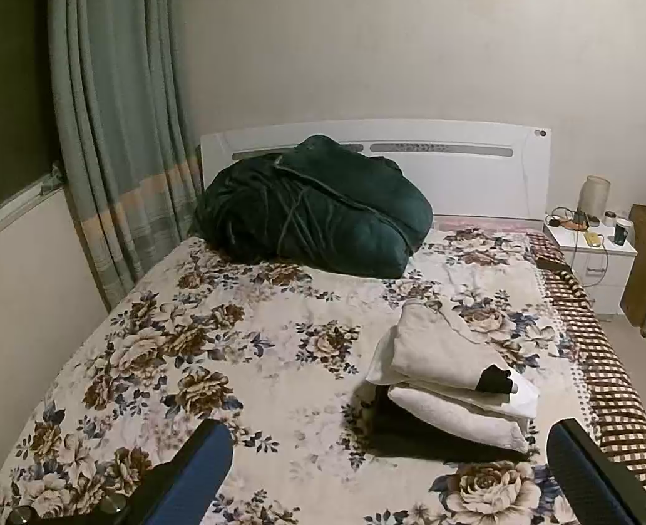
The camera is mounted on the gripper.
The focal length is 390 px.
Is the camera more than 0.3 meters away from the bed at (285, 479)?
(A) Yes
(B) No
A
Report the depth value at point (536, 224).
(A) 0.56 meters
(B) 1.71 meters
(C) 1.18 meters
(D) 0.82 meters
B
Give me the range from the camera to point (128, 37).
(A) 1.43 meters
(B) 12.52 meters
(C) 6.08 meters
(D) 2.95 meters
A
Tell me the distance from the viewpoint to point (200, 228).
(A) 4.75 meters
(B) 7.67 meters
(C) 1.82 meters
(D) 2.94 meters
C
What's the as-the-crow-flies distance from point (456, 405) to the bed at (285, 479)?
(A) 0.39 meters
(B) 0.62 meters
A
